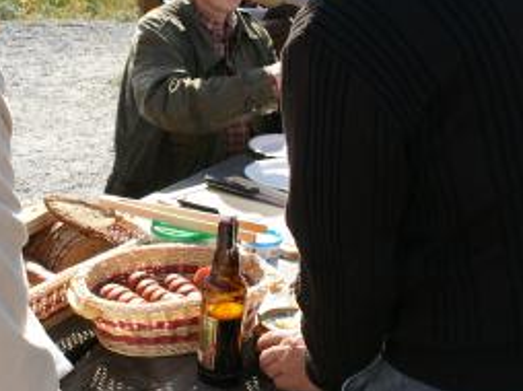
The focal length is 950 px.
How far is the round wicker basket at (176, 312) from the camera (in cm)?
175.1
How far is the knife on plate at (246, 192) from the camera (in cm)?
265.8
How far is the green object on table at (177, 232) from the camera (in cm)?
218.9
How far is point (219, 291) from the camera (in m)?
1.70
